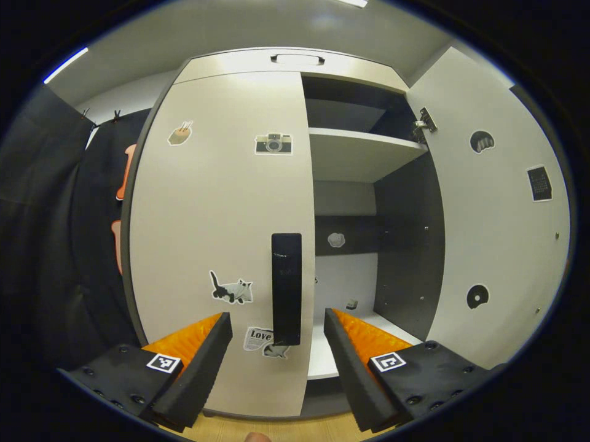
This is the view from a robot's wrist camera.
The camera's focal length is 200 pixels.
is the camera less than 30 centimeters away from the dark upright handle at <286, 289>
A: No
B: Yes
B
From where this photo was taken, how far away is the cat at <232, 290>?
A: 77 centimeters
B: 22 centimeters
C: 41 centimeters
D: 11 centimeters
B
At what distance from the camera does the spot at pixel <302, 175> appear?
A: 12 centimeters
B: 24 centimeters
B
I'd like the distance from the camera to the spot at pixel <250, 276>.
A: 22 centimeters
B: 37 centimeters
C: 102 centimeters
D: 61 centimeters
A
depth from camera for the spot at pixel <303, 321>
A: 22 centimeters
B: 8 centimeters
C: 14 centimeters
A
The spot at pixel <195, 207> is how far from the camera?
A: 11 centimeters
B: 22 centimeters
B
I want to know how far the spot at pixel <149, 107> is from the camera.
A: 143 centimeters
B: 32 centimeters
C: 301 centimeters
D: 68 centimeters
D
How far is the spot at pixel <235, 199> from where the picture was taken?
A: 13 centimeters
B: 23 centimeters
B
